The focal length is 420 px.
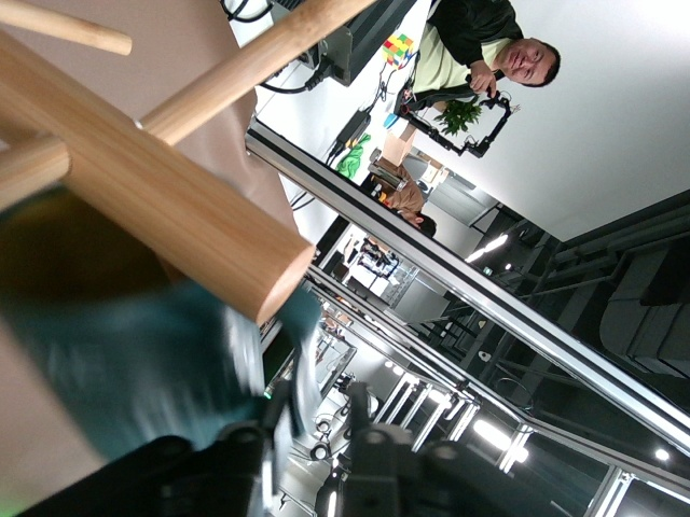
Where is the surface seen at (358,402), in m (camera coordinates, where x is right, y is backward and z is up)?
(0.003, -0.143, -0.048)

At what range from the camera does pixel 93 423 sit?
136 mm

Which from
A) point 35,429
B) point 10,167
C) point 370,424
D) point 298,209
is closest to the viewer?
point 10,167

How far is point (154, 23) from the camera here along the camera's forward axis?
387 mm

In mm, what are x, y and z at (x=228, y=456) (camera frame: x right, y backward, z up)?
(-32, -109, -51)

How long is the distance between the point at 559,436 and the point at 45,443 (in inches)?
52.05

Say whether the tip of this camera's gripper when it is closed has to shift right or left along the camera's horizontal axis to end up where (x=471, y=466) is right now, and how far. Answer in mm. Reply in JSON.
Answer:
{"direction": "right", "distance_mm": 41}

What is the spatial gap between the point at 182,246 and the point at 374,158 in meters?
1.682

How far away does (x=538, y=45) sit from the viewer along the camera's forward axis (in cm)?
174.8

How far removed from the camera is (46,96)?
10.0 centimetres

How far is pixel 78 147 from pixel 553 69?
209.3 centimetres

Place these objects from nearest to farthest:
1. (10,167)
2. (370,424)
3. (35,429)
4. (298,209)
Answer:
(10,167) < (370,424) < (35,429) < (298,209)

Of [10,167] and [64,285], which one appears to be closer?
[10,167]

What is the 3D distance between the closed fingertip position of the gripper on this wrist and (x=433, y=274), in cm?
47.6

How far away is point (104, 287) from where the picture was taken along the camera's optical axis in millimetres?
134

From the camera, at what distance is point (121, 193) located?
0.099 metres

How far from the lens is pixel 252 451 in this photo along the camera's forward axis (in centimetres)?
11.1

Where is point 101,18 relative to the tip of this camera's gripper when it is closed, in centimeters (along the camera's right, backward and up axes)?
(-19.2, -17.6, 26.3)

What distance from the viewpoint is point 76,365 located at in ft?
0.434

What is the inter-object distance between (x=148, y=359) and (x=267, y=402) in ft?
0.139

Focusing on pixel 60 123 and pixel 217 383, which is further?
pixel 217 383

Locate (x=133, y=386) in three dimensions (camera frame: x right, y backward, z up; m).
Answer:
(-0.072, -0.139, -0.041)

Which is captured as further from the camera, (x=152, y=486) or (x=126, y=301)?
(x=126, y=301)

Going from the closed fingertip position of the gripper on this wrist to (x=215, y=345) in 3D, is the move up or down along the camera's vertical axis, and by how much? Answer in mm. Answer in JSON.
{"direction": "up", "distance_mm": 34}

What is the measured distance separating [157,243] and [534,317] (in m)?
0.595

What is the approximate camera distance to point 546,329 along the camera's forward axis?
59.5 cm

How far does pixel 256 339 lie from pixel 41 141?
0.285 feet
